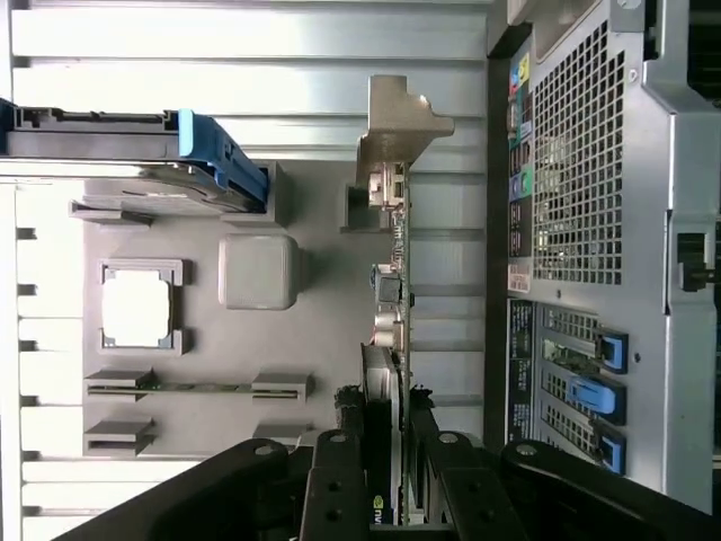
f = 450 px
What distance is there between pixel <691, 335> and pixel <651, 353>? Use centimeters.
Straight line: 1.3 centimeters.
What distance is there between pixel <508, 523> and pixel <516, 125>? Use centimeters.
Straight line: 25.7 centimeters.
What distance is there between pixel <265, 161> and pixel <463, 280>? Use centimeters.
Straight line: 15.5 centimeters.
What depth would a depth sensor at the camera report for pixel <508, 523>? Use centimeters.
The depth is 7.2 centimeters.
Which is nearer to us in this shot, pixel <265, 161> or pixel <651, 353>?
That would be pixel <651, 353>.
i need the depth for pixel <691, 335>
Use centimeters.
Looks like 14.6 centimeters.
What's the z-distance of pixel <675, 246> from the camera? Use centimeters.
Close to 14.6 centimeters.
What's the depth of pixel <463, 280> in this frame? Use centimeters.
31.2 centimeters from the camera.
